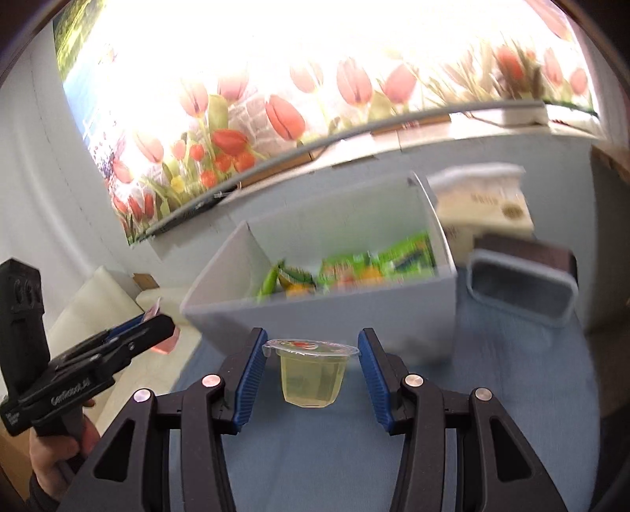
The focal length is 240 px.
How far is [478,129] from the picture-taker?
0.333 m

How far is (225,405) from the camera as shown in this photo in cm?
6.9

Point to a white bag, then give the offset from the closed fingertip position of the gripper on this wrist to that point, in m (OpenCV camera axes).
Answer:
[480, 205], offset (0.204, -0.118, 0.102)

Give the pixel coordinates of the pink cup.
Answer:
(167,343)

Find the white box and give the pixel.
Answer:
(315, 315)

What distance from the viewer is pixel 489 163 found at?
0.321 metres

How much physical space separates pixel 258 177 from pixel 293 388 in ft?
1.854

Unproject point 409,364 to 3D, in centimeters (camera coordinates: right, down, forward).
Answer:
(10.0, 9.3, 21.8)

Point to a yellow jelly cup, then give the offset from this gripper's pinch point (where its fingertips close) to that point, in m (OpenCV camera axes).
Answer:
[311, 376], offset (-0.001, 0.010, -0.028)

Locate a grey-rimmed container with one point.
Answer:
[524,292]

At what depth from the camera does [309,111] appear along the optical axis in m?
0.368

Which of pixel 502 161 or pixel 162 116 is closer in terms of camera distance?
pixel 502 161

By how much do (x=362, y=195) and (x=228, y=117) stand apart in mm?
322

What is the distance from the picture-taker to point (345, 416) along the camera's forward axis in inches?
8.04

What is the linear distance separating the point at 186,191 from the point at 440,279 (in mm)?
600

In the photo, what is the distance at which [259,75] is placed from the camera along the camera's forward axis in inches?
12.91

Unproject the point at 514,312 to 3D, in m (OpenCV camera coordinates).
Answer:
(0.224, 0.043, 0.193)

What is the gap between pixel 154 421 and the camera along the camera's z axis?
0.055m

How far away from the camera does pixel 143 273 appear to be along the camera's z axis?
1.025 meters

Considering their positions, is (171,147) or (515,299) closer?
(515,299)

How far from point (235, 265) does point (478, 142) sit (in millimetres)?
475

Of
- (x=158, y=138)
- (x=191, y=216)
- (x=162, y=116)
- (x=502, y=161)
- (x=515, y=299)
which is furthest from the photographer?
(x=191, y=216)
